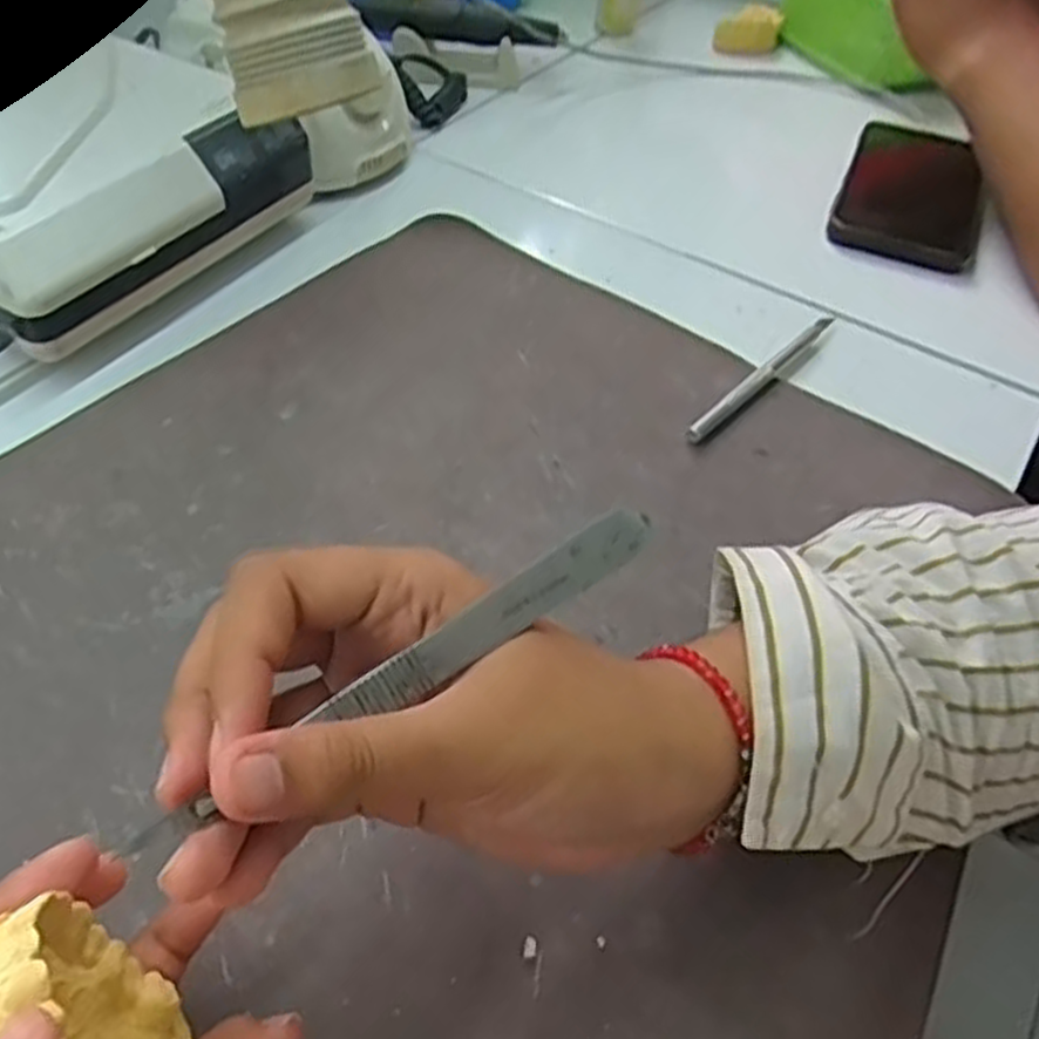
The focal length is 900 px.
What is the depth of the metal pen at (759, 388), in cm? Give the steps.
Opposite edges: (687, 443), (833, 317)
Physical span parallel to the image plane ≈ 9.3 cm
Apparent span = sqrt((833 - 687)^2 + (443 - 317)^2) = 193 px
Depth = focal length * physical span / apparent span = 900 * 9.3 / 193 = 43.4 cm
